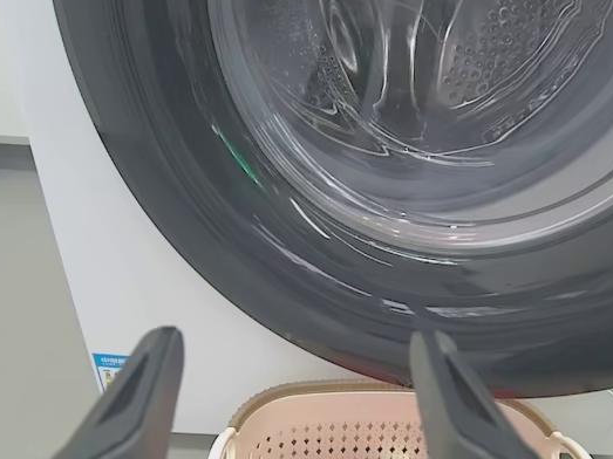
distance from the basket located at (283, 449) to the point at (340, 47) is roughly 35 centimetres
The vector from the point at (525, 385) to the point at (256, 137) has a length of 26 centimetres.
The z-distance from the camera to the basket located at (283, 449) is 52 centimetres.
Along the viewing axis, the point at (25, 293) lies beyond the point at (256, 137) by 41 centimetres.
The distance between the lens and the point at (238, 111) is 43 centimetres.
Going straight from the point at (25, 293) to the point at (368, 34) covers 67 centimetres.
